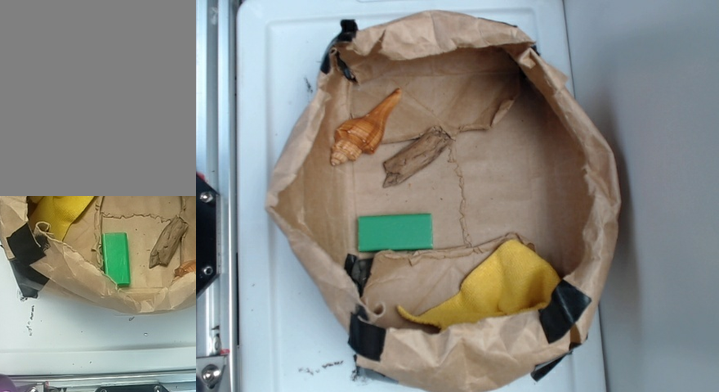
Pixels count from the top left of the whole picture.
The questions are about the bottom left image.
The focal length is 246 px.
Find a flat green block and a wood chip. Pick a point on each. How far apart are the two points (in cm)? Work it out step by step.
Flat green block: at (116, 258), depth ≈ 27.7 cm
Wood chip: at (168, 243), depth ≈ 27.7 cm
Offset across the image ≈ 6.2 cm
Depth offset = 27.7 − 27.7 = 0.0 cm
Distance = √(offset across the image² + depth offset²) = √(6.2² + 0.0²) = 6.2 cm
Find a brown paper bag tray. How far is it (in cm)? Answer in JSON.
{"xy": [15, 205], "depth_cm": 18.2}
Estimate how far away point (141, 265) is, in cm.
29.2
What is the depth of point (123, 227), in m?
0.30
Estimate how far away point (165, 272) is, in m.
0.29
